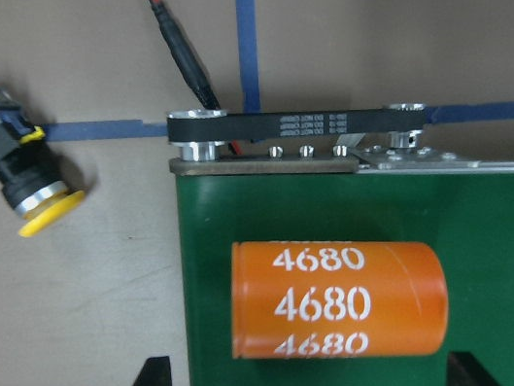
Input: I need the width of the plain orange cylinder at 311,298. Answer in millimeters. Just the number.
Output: 43
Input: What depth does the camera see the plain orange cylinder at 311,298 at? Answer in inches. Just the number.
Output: 6.4
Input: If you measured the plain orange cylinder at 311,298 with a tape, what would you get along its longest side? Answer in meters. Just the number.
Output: 0.080
